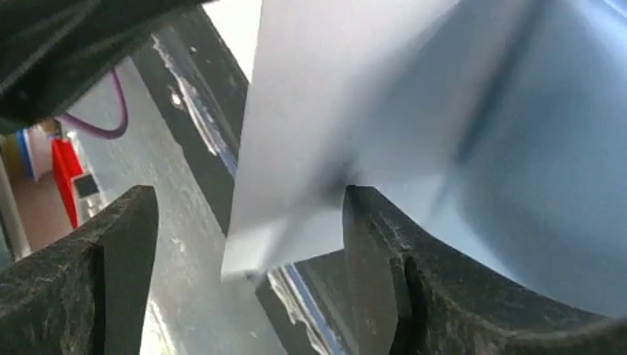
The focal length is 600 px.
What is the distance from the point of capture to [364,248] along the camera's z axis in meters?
0.126

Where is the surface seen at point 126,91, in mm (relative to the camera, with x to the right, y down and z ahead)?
(-150, -69, 464)

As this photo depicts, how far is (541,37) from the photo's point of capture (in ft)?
0.399

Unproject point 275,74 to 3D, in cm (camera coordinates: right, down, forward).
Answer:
(-0.8, -2.0, 11.3)

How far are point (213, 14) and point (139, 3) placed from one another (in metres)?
0.125

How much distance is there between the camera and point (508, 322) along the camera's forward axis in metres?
0.068

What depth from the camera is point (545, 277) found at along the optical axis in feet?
0.475

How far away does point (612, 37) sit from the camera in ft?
0.363

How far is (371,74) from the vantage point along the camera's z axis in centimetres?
12.3

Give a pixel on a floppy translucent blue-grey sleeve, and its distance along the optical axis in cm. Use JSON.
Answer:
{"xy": [572, 132], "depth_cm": 12.6}

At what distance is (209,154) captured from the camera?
0.340 metres

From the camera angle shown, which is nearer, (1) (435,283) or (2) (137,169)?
(1) (435,283)

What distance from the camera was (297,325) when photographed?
30.9cm

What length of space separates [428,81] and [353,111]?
0.018m

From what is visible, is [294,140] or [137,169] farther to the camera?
[137,169]

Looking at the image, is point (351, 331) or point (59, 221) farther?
point (59, 221)

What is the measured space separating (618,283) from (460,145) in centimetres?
4.6

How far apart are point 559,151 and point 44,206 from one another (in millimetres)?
2301
